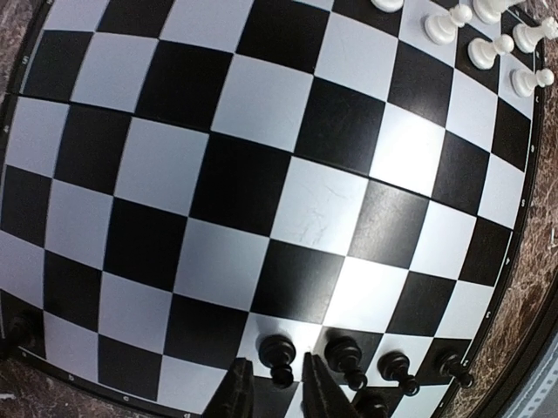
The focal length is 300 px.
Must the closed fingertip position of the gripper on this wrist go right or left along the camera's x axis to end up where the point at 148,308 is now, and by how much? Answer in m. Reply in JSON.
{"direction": "left", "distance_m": 0.053}

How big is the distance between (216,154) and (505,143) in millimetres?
140

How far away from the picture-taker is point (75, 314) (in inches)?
4.31

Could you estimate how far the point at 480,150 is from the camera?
11.7 centimetres

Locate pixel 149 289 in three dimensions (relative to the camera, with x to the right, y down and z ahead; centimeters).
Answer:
(-4.9, 3.2, 11.1)

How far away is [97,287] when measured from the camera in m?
0.109

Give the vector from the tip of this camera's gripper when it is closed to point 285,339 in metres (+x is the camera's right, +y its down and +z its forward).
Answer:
(0.003, 0.000, 0.025)

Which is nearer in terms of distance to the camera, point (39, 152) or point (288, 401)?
point (39, 152)

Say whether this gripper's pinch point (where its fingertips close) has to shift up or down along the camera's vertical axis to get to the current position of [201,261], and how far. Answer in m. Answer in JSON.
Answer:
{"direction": "up", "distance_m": 0.034}

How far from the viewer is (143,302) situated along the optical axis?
0.111m

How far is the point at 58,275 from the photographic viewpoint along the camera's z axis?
0.107m

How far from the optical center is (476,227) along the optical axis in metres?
0.121

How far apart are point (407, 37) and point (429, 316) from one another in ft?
0.425

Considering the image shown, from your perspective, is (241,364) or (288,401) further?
(288,401)

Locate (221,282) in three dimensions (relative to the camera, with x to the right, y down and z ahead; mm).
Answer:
(-20, 28, 113)

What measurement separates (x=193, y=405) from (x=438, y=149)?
163mm

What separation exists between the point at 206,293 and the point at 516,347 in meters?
0.228

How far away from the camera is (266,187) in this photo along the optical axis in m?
0.110

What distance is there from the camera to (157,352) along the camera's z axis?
11.4 cm

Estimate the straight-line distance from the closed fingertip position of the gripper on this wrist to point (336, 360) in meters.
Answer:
0.035

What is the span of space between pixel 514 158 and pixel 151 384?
0.214 m

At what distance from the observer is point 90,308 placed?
11.0cm

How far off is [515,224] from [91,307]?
0.214m

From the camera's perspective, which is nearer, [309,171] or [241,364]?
[241,364]

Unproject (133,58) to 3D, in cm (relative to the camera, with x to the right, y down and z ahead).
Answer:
(-5.4, -6.0, 9.9)
